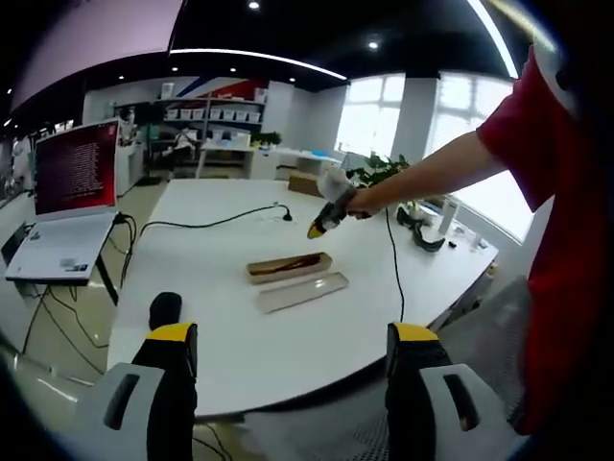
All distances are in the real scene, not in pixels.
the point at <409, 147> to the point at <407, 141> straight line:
4.3 inches
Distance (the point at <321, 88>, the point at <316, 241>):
231.4 inches
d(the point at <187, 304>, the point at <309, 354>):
10.0 inches
